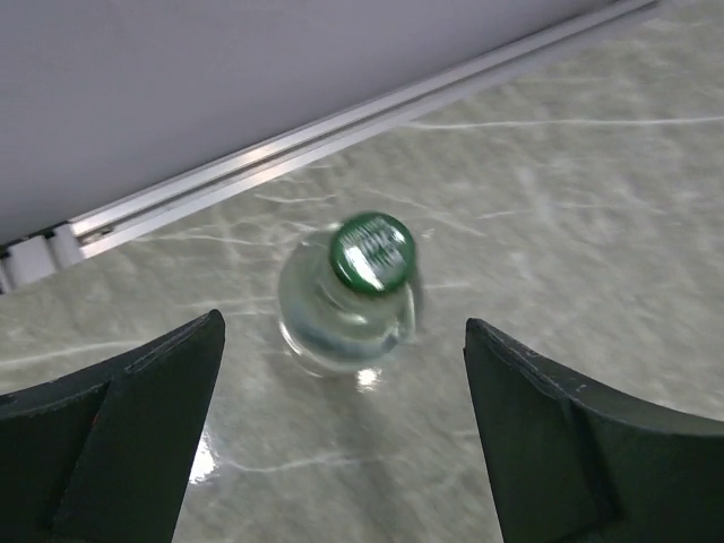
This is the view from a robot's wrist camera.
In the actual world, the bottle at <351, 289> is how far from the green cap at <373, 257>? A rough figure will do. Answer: 0.01 meters
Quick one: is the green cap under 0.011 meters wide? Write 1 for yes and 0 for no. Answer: 0
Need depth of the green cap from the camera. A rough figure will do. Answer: 0.13 meters
